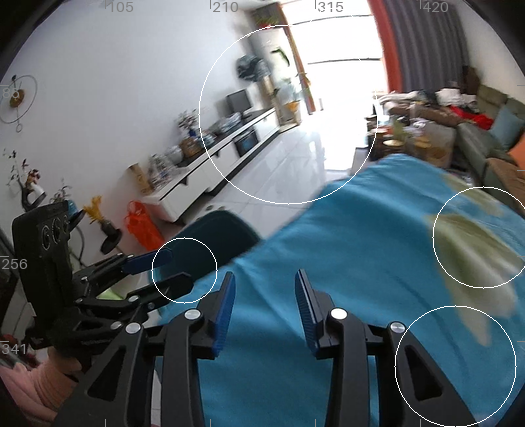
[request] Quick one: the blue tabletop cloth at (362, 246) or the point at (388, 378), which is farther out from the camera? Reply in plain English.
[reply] That's the blue tabletop cloth at (362, 246).
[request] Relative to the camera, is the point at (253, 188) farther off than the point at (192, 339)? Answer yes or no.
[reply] yes
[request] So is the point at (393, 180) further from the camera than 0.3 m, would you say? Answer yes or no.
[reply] no
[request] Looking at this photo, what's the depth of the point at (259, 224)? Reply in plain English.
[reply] Close to 1.316 m.
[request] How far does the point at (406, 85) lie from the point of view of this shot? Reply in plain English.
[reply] 1.748 m.
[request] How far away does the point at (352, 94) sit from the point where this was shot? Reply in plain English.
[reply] Looks like 2.726 m.
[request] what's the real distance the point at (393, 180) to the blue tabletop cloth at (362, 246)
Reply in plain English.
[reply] Somewhere around 0.120 m.
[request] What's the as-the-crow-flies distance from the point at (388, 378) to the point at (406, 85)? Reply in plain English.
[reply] It's about 3.295 m.
